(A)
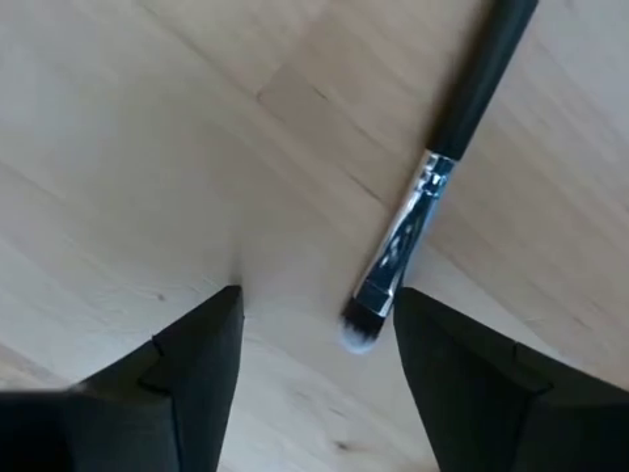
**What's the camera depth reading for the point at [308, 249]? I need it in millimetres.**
108 millimetres

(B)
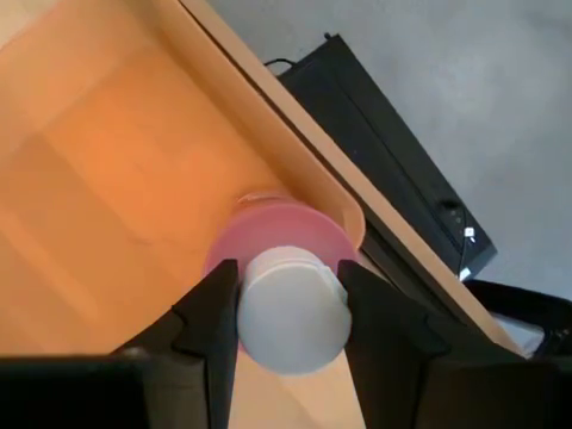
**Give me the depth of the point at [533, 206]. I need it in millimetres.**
1269 millimetres

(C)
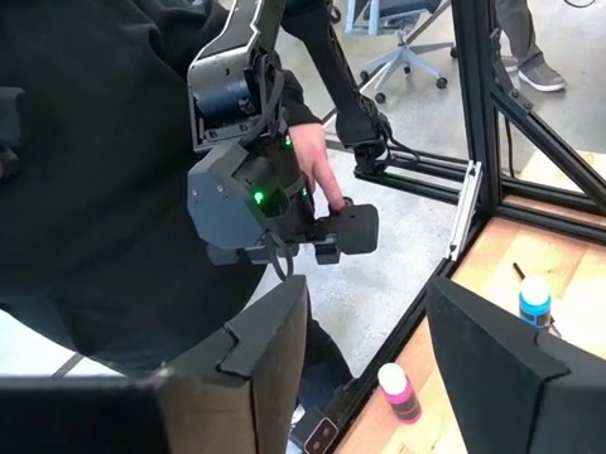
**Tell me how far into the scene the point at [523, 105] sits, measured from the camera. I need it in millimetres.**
487 millimetres

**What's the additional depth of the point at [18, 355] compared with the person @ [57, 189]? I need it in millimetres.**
1776 millimetres

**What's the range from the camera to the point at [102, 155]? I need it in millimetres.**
434 millimetres

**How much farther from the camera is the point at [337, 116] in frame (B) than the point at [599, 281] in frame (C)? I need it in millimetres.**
132 millimetres

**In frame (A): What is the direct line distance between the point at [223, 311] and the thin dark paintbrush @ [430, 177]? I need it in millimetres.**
56 millimetres

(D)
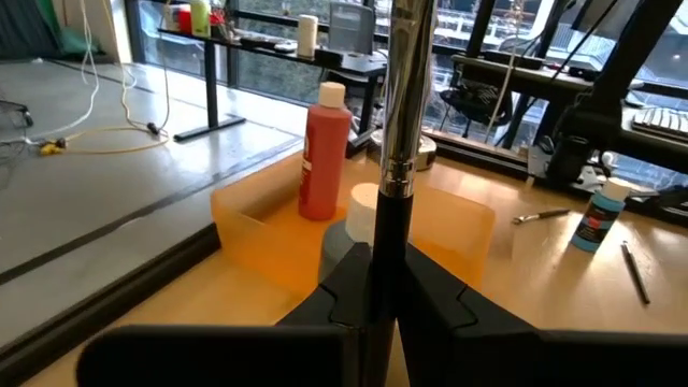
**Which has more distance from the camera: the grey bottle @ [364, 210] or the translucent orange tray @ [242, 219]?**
the translucent orange tray

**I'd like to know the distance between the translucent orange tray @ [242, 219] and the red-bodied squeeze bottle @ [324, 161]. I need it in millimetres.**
127 millimetres

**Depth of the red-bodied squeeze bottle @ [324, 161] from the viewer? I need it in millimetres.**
402 millimetres

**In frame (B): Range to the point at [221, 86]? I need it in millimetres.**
228 millimetres

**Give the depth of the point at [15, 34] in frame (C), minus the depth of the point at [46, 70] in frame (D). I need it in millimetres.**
-3290 millimetres

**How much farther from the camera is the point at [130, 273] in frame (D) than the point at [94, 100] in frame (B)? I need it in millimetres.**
61 millimetres

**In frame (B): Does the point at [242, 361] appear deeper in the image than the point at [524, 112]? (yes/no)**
no

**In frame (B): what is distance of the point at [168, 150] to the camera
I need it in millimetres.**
243 millimetres

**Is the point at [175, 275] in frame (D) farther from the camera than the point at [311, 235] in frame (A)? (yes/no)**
yes

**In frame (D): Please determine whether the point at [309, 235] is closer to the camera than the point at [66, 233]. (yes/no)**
yes

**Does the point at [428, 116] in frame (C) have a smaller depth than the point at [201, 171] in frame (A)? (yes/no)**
no

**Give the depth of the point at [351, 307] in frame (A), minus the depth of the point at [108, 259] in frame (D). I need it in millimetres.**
-1395 millimetres

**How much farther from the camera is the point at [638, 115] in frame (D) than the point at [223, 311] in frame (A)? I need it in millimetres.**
861 millimetres

